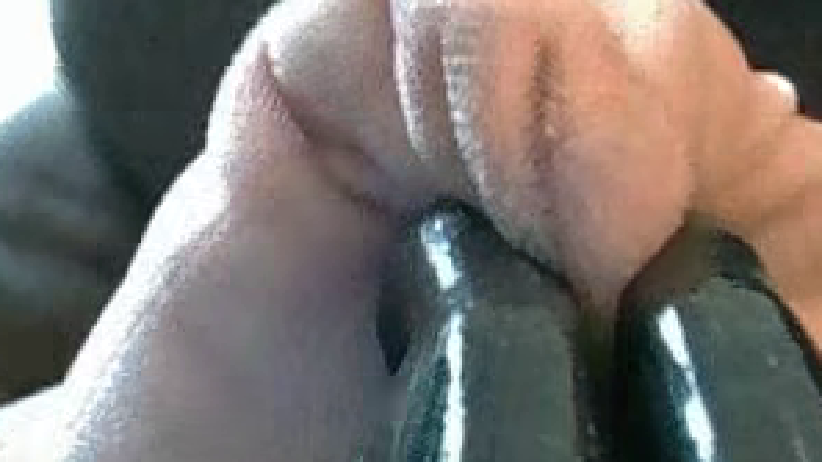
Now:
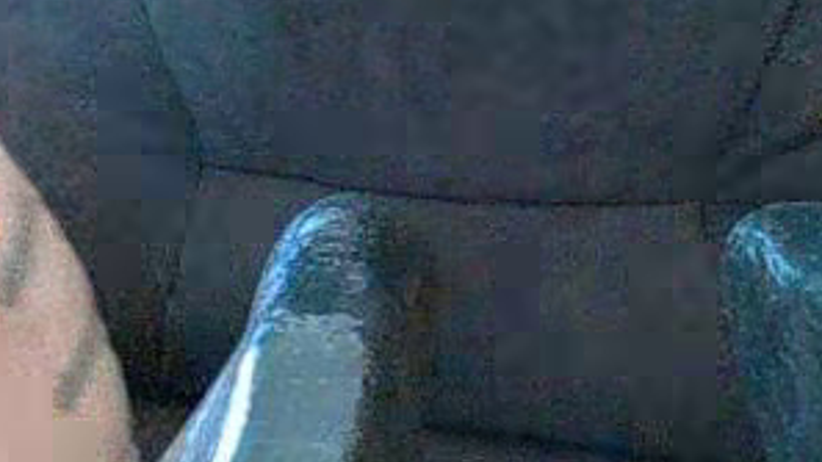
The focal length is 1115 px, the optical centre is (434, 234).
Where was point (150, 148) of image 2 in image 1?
hidden
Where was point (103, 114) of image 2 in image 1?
hidden
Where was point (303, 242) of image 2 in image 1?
on the gripper
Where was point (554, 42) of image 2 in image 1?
out of view
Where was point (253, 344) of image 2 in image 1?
on the gripper
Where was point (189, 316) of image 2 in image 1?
out of view
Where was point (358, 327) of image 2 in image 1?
on the gripper
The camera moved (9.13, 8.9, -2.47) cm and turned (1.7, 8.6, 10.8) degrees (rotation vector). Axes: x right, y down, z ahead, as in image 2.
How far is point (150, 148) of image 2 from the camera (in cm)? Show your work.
In image 1: hidden, so can't triangulate
Depth ≈ 46.6 cm
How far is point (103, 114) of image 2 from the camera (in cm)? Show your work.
In image 1: hidden, so can't triangulate
Depth ≈ 46.4 cm
